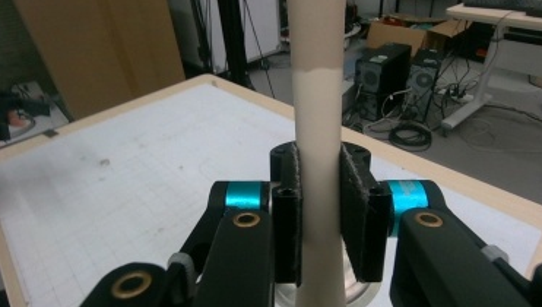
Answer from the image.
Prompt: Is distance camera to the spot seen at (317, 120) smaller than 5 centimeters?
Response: no

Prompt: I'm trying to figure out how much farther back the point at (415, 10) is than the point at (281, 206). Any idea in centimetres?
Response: 293.9 centimeters

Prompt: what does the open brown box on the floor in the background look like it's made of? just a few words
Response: brown cardboard

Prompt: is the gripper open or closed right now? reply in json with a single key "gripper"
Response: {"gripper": "closed"}

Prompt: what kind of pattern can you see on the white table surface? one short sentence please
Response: it has a faint grid of thin lines on it.

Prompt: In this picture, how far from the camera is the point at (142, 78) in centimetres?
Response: 207.0 centimeters

